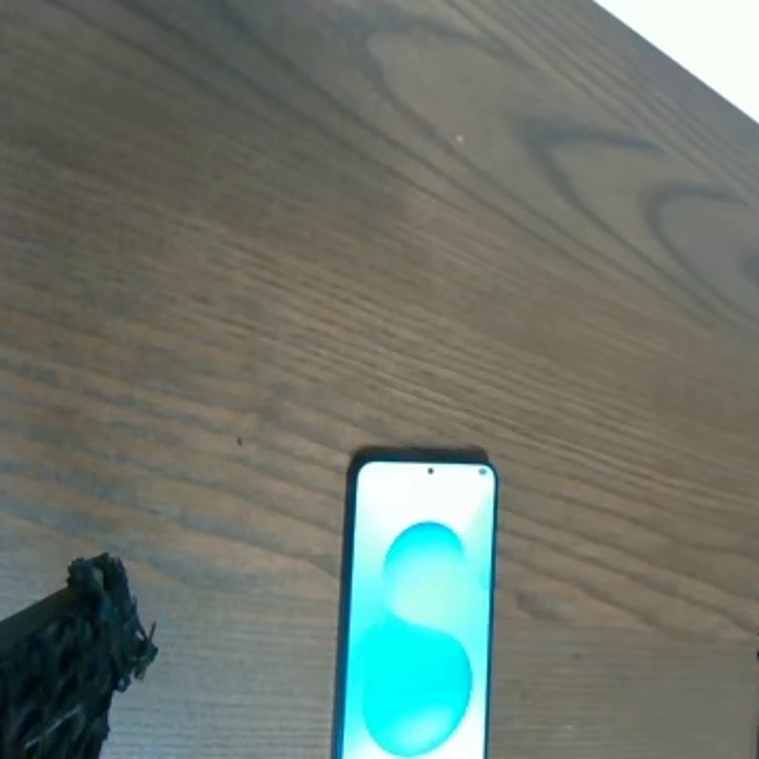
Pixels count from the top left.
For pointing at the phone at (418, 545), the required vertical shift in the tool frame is down.
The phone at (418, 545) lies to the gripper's left.
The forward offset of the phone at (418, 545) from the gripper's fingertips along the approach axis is 170 millimetres.
